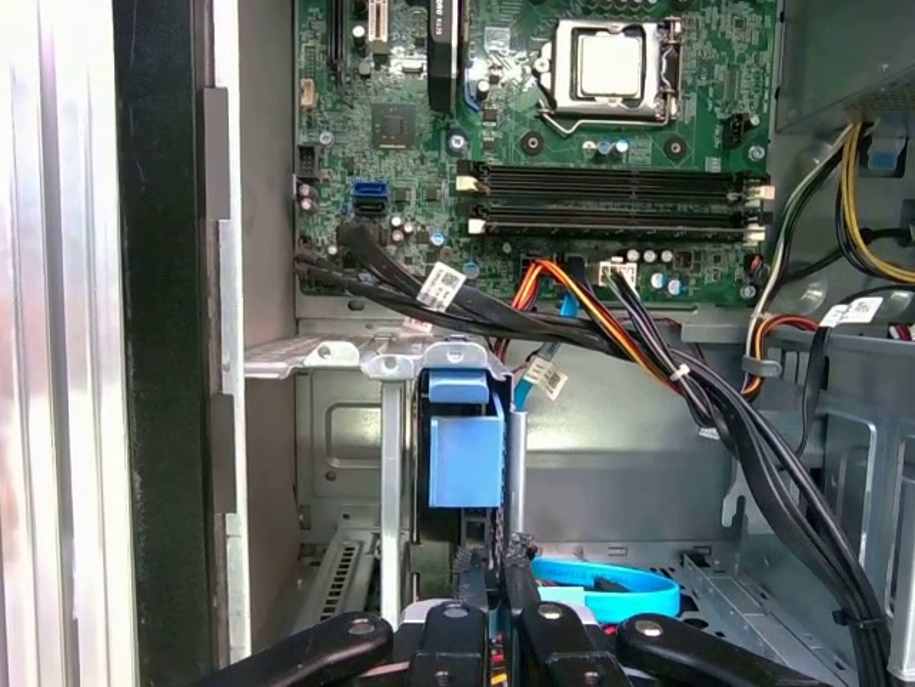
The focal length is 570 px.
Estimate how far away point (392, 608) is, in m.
0.167
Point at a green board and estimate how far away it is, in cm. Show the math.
Pixel: (729, 35)
Edges: (315, 152), (749, 152)
Apparent span = 749 - 315 = 434 px
True span ≈ 22.5 cm
Depth = focal length × true span / apparent span = 570 × 22.5 / 434 = 29.6 cm
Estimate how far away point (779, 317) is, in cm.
28.2
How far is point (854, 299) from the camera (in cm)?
24.2
